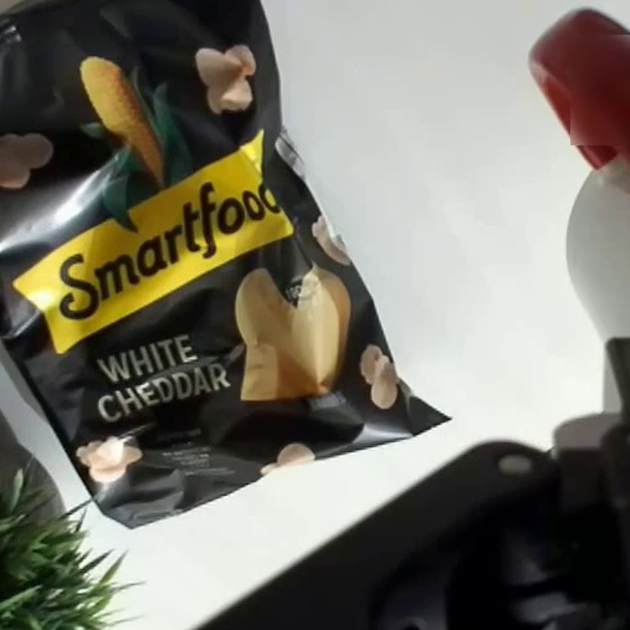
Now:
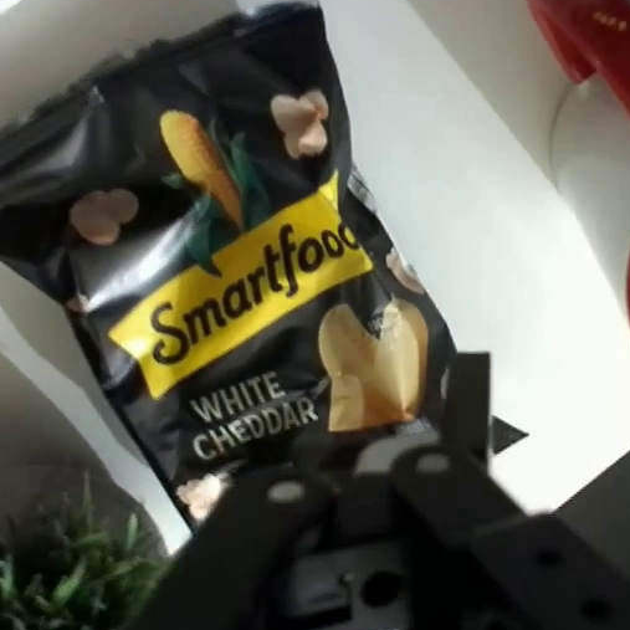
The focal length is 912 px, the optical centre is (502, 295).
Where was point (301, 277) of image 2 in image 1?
[219, 238]
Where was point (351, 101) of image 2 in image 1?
[281, 60]
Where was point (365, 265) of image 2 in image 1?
[286, 230]
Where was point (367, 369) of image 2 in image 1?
[283, 338]
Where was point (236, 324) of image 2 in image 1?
[149, 283]
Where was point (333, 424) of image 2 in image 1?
[245, 393]
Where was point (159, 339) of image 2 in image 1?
[68, 293]
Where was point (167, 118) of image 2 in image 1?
[88, 64]
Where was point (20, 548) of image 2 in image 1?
out of view
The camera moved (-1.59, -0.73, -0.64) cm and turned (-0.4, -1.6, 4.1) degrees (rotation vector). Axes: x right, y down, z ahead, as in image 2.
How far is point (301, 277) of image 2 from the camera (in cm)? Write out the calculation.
Same point in image 1: (219, 238)
Lens distortion: small
Corrected for the turn = (219, 238) rotated by (0.4, 1.6, -4.1) degrees = (243, 251)
Disparity in x = 243 - 301 = -58 px
Pixels from centre = 243 - 502 = -259 px
Depth = (focal length * move right - pixels from centre * move ahead) / disparity = (912 * (-1.59) - (-259) * (-0.64)) / (-58) = (-1450.08 - 165.76) / (-58) = -1615.84 / (-58) = 27.9 cm
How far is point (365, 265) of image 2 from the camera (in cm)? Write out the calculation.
Same point in image 1: (286, 230)
Lens distortion: small
Corrected for the turn = (286, 230) rotated by (0.4, 1.6, -4.1) degrees = (308, 239)
Disparity in x = 308 - 365 = -57 px
Pixels from centre = 308 - 502 = -194 px
Depth = (focal length * move right - pixels from centre * move ahead) / disparity = (912 * (-1.59) - (-194) * (-0.64)) / (-57) = (-1450.08 - 124.16) / (-57) = -1574.24 / (-57) = 27.6 cm
